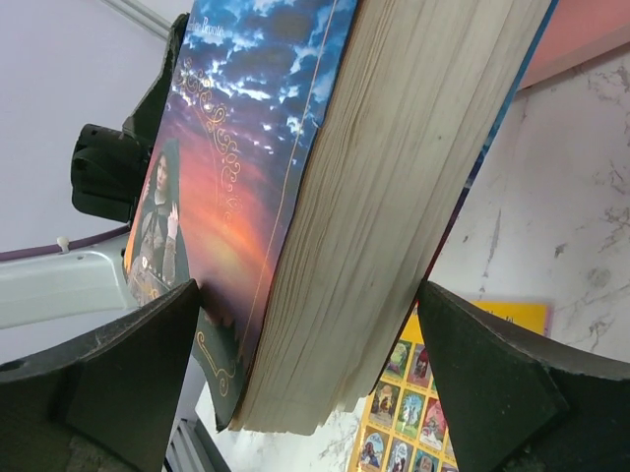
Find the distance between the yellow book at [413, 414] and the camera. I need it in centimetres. 28.8 centimetres
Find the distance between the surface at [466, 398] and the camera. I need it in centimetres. 10.4 centimetres
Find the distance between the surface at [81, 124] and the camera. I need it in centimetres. 74.1 centimetres
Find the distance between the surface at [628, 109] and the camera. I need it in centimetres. 25.7 centimetres
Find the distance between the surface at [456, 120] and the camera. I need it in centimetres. 11.1 centimetres
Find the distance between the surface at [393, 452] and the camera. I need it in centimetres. 28.7 centimetres
